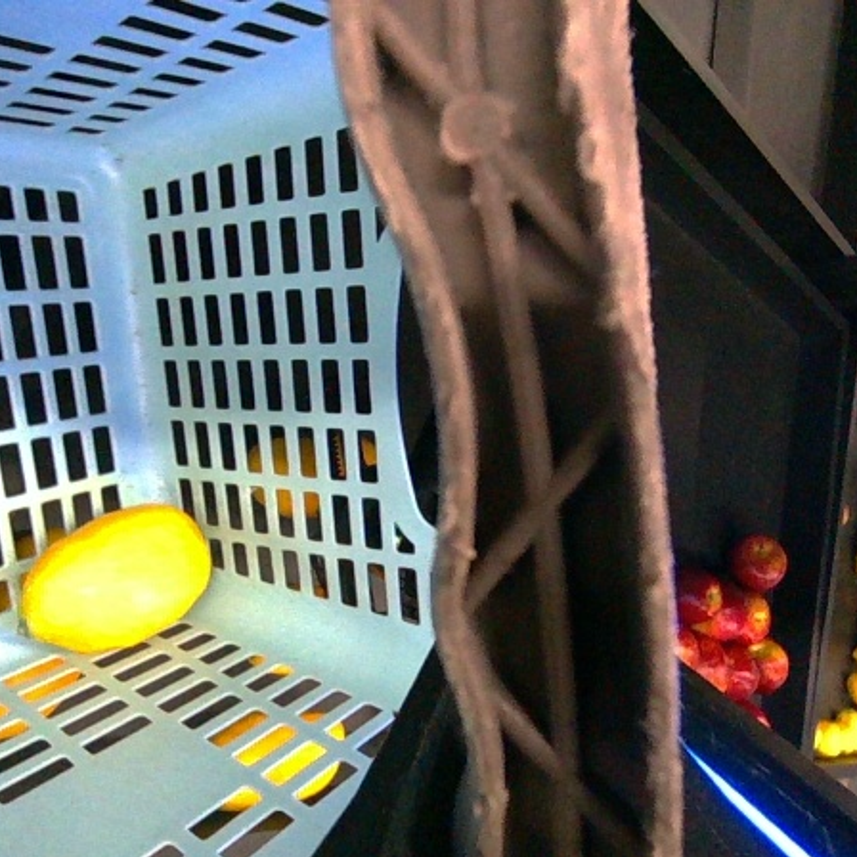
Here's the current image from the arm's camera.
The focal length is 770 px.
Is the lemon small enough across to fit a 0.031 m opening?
no
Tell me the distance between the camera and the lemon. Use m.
The lemon sits about 0.309 m away.
